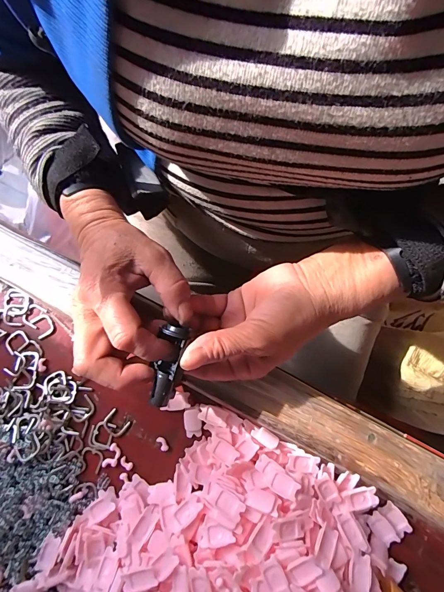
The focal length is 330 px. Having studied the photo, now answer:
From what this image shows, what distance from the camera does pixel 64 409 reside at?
0.887ft

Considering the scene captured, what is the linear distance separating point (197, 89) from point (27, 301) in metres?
0.234

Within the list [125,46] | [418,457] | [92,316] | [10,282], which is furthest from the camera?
[10,282]

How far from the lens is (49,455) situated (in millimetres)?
263

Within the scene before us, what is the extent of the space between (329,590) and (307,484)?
58 millimetres

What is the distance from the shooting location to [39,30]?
0.583 feet

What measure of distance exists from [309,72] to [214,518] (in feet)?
0.887

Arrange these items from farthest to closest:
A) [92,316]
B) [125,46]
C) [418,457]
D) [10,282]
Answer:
[10,282]
[418,457]
[92,316]
[125,46]

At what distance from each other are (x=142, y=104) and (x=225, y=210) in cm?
11.4

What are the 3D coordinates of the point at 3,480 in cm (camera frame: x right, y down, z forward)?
(-16.6, 14.0, 25.1)

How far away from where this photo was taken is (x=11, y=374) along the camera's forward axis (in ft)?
0.910

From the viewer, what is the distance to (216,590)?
0.214 m

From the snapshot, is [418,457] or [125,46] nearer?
[125,46]

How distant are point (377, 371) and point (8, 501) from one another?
442mm

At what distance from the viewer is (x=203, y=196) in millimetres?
265

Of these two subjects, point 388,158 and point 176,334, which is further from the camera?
point 176,334

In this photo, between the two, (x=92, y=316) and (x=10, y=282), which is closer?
(x=92, y=316)

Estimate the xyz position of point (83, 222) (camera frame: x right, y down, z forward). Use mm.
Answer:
(-104, -55, 248)

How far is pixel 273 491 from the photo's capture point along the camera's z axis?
0.234 m

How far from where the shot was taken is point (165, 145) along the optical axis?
0.184m

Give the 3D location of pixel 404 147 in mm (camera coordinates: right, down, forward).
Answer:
(84, -68, 152)

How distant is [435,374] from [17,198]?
1.195 meters

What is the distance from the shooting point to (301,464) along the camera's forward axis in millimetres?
248
